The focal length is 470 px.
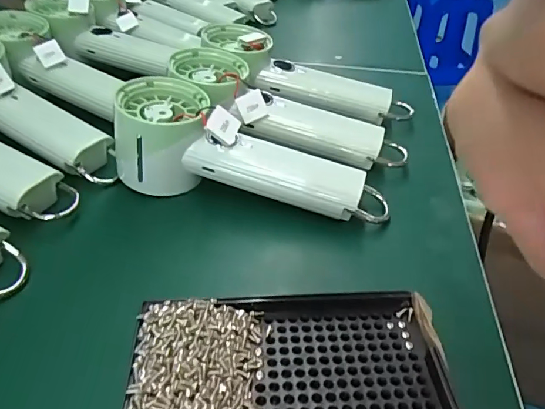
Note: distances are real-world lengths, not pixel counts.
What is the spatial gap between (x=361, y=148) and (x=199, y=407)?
231 mm

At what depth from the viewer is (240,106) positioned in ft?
1.158

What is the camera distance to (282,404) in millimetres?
201

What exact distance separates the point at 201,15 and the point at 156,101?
29.3 cm

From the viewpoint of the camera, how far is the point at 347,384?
210 millimetres

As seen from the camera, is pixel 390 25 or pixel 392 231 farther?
pixel 390 25

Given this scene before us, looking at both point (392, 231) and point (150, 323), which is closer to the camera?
point (150, 323)

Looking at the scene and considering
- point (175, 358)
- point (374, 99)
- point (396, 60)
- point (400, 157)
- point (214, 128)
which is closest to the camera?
point (175, 358)

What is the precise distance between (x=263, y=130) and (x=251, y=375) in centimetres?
20.2

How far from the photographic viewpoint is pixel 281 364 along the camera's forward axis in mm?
216

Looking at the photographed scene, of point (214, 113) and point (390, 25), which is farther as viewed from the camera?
point (390, 25)

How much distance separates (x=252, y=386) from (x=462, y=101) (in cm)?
15.4

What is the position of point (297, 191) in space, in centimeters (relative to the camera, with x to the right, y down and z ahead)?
(1.6, -0.8, 30.7)

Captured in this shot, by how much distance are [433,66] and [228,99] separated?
6.644 ft

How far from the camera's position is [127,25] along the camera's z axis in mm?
503

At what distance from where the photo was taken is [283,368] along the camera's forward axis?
0.214m

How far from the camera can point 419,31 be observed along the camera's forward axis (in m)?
2.044

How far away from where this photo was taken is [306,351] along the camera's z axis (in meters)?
0.222

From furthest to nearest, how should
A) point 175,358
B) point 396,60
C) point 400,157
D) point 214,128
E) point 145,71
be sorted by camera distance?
point 396,60 → point 145,71 → point 400,157 → point 214,128 → point 175,358

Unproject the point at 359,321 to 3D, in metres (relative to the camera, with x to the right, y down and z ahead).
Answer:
(0.044, 0.060, 0.238)

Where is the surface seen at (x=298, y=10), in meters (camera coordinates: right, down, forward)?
(0.039, -0.297, 0.717)

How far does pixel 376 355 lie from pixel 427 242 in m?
0.121

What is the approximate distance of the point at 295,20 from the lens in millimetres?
669
